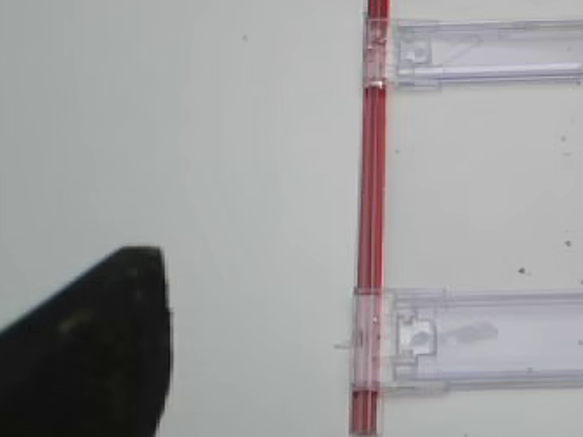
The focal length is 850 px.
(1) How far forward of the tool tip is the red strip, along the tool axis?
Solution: approx. 10.3 inches
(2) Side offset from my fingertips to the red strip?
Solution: 0.7 inches to the left
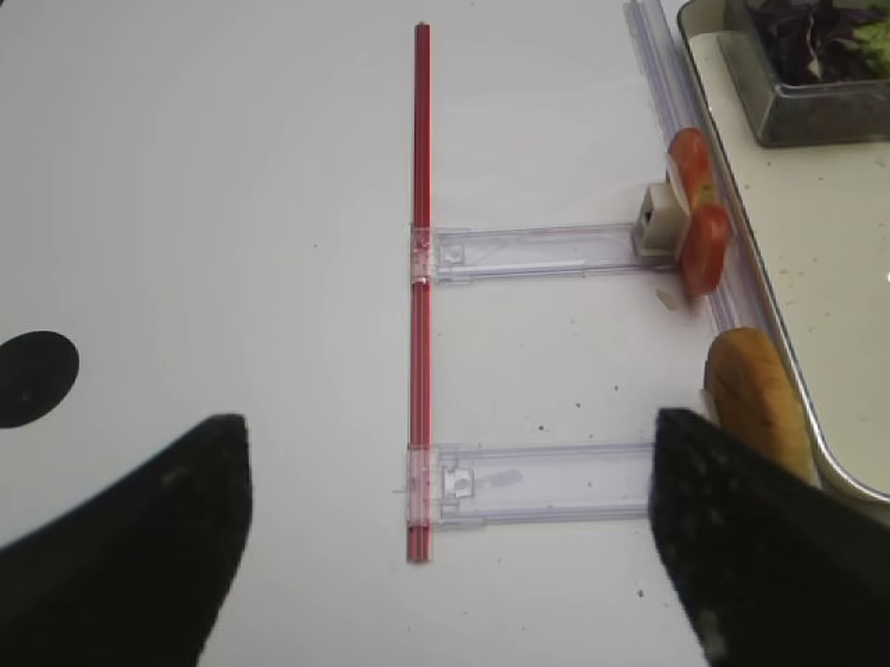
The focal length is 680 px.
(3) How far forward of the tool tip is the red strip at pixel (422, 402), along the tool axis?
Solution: approx. 8.3 inches
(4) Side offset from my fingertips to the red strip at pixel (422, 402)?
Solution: 0.5 inches to the left
